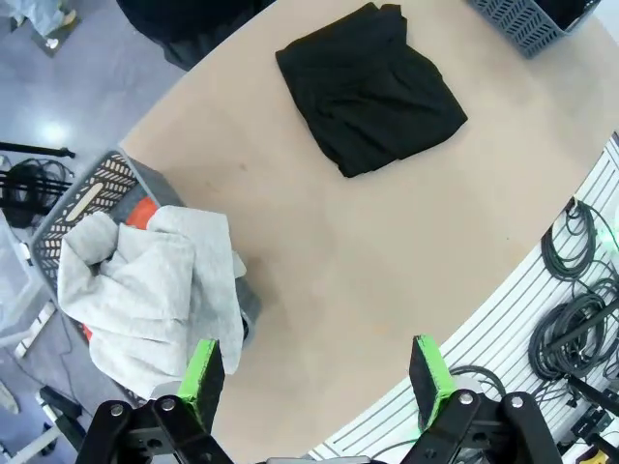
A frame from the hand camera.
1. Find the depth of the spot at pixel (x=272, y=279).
Depth: 509 millimetres.
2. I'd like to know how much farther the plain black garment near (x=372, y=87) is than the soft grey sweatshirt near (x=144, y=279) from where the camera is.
Close to 123 millimetres.
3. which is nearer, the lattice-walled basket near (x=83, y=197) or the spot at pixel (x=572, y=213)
The lattice-walled basket near (x=83, y=197) is the nearer one.
